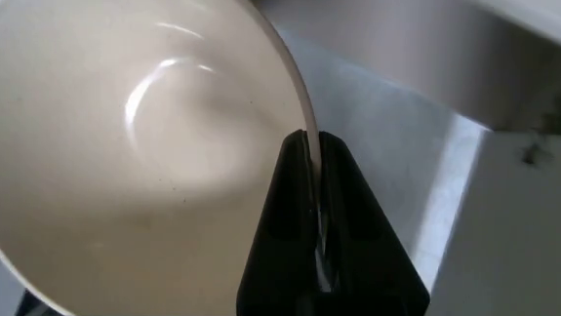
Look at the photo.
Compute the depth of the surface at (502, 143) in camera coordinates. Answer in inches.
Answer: It's about 17.1 inches away.
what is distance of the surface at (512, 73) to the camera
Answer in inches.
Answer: Depth: 16.9 inches.
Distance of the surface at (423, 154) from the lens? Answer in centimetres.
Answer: It's about 55.6 centimetres away.
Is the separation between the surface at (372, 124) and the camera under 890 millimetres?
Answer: yep
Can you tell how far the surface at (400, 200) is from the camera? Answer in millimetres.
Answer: Its depth is about 578 millimetres.
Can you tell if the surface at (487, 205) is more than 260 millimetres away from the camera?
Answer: yep
